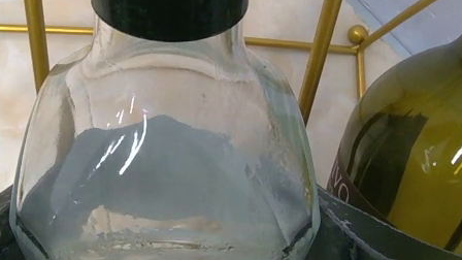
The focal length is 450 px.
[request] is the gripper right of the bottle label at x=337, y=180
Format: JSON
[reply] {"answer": false}
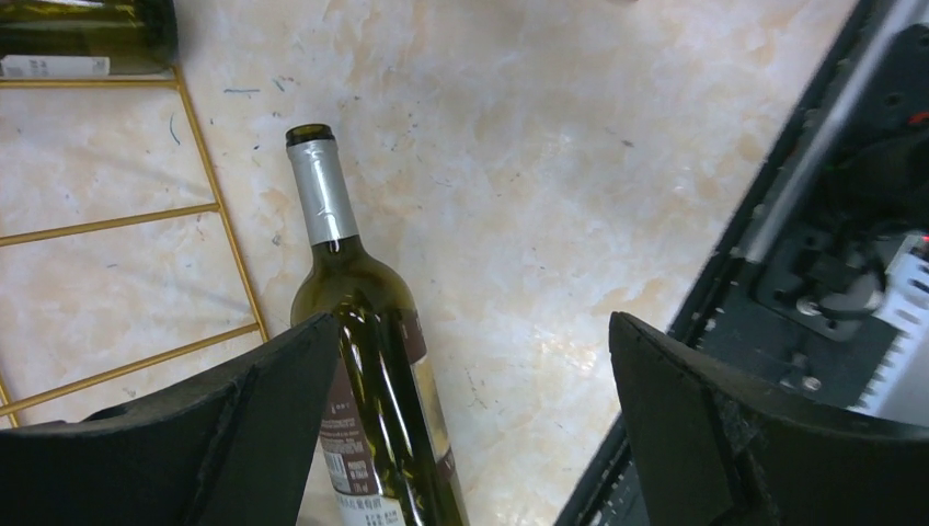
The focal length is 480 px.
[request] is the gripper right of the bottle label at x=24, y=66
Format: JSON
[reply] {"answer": true}
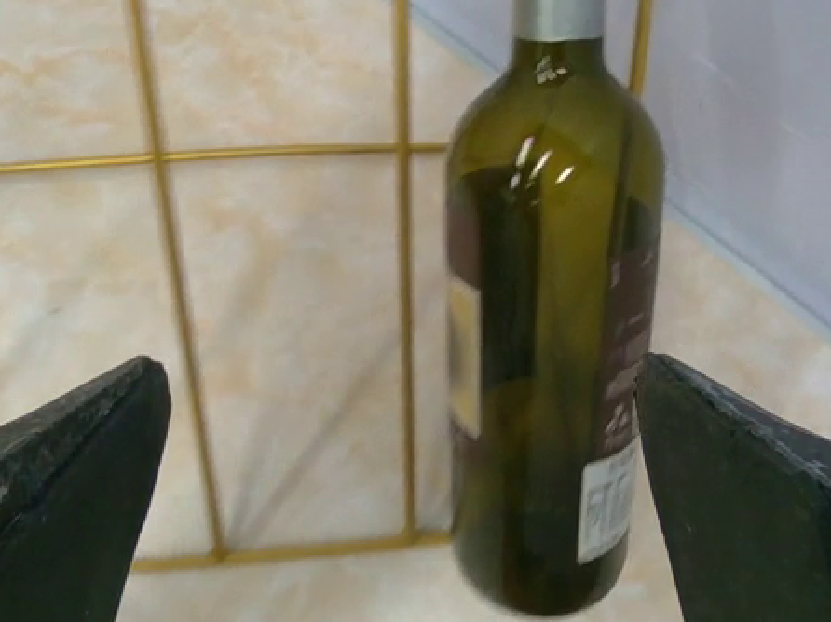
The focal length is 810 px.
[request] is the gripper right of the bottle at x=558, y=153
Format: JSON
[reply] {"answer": false}
